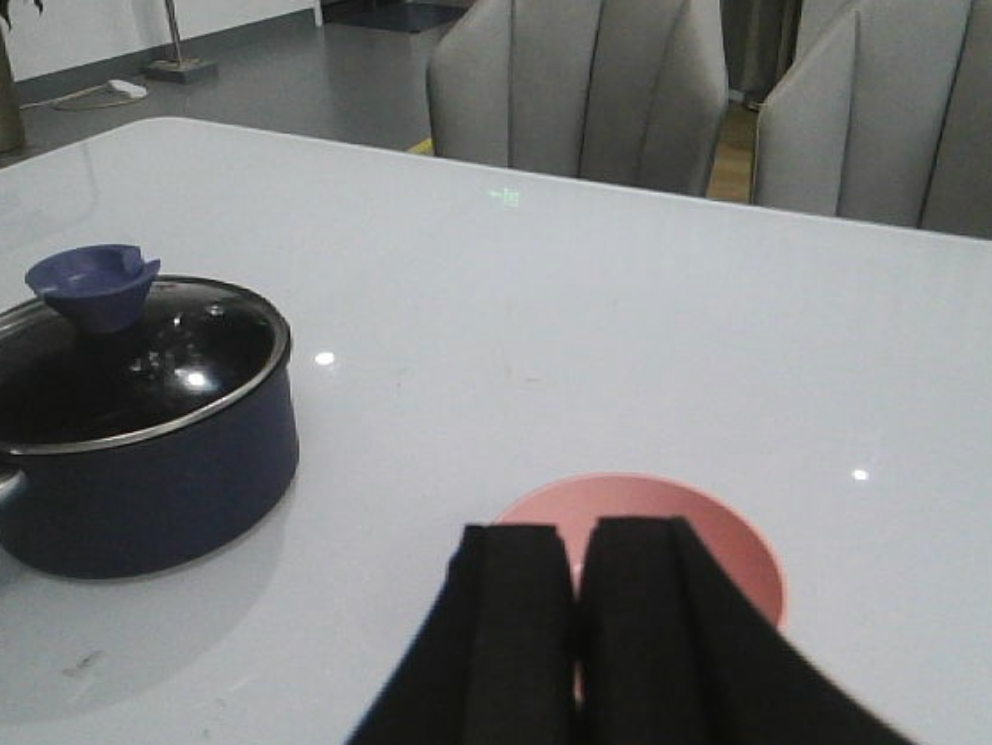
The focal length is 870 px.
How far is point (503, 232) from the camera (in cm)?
82.4
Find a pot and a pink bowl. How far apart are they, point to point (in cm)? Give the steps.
Pot: at (143, 423), depth ≈ 39.7 cm
Pink bowl: at (570, 503), depth ≈ 41.7 cm
Offset in the image plane ≈ 19.7 cm
Depth offset = 41.7 - 39.7 = 2.0 cm
Straight-line distance = √(offset in the image plane² + depth offset²) = √(19.7² + 2.0²) = 19.8 cm
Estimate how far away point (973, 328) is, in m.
0.684
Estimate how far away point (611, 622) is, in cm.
8.7
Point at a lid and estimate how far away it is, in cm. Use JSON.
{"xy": [72, 387], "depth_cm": 41.3}
